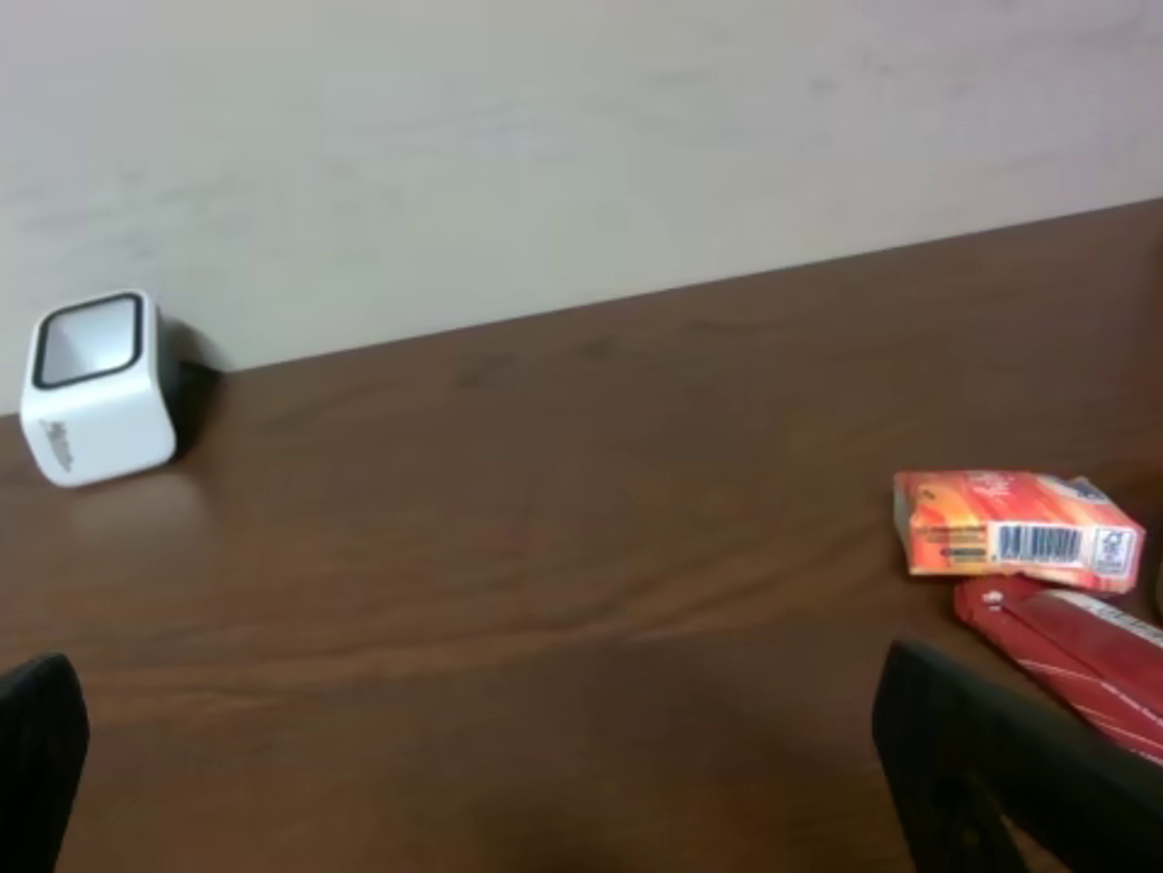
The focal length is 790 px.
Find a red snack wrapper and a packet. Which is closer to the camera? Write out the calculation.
Red snack wrapper: at (1149, 689), depth: about 23.8 cm
Packet: at (989, 522), depth: about 28.8 cm
Compare the depths: 23.8 < 28.8
Closer: red snack wrapper
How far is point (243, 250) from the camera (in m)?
0.57
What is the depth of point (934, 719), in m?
0.08
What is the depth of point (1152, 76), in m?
0.54
